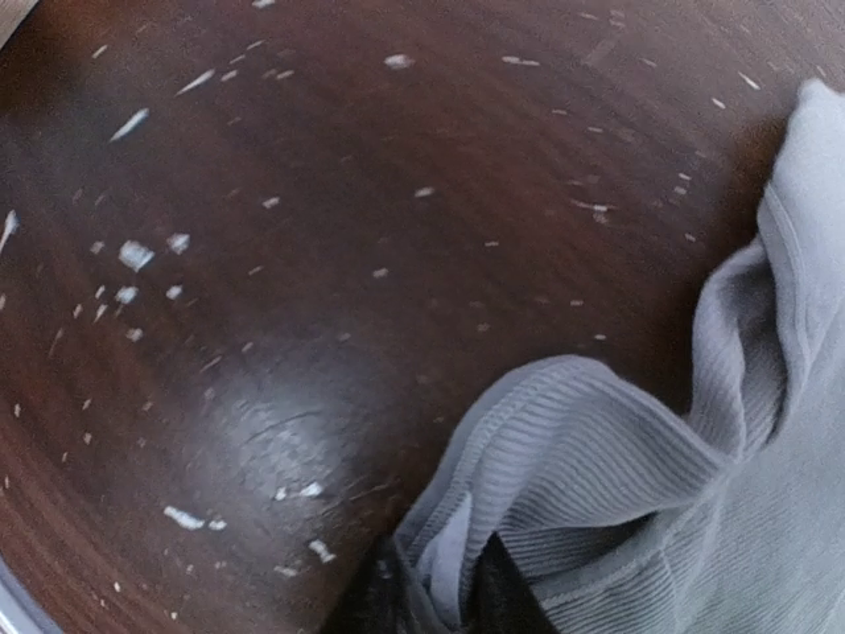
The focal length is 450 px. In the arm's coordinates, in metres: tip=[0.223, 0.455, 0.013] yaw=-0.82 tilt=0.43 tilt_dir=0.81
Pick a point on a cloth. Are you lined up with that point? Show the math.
Cloth: pixel (643, 518)
Going straight down, the gripper lands at: (435, 554)
Offset right in the image: about 0.046 m
Offset up in the image: about 0.009 m
Image right, in the arm's axes = (cos(yaw), sin(yaw)) = (cos(-0.82), sin(-0.82)) = (0.682, -0.731)
Image up, in the arm's axes = (-sin(yaw), cos(yaw)) = (0.731, 0.682)
Move = offset right * image right + offset up * image up = 0.046 * (0.682, -0.731) + 0.009 * (0.731, 0.682) = (0.038, -0.027) m
Target = tip + move = (0.223, 0.455) + (0.038, -0.027) = (0.261, 0.428) m
Length of the move = sqrt(0.038^2 + (-0.027)^2) = 0.047 m
Lined up (within 0.02 m)? 0.047 >= 0.02, so no
